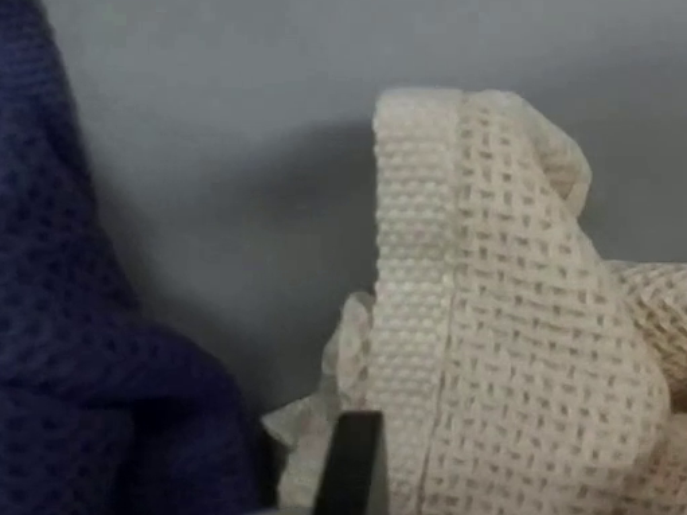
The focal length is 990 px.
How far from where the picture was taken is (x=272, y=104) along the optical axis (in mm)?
249

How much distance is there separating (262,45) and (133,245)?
6.3cm

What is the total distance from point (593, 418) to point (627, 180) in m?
0.081

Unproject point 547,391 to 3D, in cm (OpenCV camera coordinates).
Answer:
(3.9, 2.6, 18.5)

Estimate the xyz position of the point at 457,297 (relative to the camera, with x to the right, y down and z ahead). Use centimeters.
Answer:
(2.2, 0.8, 18.8)

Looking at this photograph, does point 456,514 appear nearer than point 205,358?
Yes

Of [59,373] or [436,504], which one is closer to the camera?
[436,504]

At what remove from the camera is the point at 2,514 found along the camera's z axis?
198 millimetres

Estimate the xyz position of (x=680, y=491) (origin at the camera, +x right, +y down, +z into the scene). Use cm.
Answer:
(6.8, 4.7, 18.9)

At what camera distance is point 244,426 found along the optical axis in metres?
0.247

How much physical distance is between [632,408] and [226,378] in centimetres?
10.6

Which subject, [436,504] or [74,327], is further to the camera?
[74,327]

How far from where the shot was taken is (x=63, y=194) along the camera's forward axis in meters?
0.232

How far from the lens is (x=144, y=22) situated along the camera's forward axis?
0.809 ft

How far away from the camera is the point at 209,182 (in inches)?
10.13

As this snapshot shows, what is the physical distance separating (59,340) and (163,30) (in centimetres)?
8.1

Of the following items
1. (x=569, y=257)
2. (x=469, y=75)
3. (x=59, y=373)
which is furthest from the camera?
(x=469, y=75)

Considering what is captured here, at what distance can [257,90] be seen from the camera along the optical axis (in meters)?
0.248

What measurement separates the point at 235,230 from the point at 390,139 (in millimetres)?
80

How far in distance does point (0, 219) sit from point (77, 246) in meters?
0.018

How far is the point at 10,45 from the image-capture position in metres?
0.245

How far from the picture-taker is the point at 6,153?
0.738 feet

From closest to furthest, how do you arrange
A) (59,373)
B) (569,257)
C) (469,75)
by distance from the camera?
1. (569,257)
2. (59,373)
3. (469,75)
